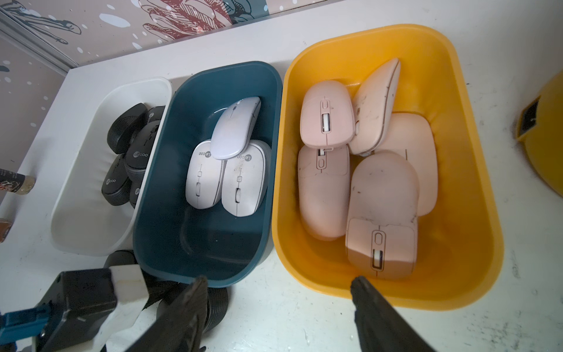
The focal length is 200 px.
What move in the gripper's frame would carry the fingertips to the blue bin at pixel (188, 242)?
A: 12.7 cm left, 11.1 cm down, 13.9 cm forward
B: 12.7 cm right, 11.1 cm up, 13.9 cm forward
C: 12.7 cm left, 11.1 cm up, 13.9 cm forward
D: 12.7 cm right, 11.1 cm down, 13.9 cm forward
A
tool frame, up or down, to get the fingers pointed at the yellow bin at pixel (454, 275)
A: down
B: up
A
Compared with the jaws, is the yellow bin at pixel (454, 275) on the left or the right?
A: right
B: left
A
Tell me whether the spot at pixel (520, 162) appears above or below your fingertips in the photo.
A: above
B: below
A
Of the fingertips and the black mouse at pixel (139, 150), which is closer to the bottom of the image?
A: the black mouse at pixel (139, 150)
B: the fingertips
B
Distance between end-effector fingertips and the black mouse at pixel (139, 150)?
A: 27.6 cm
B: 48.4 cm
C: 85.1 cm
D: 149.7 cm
A
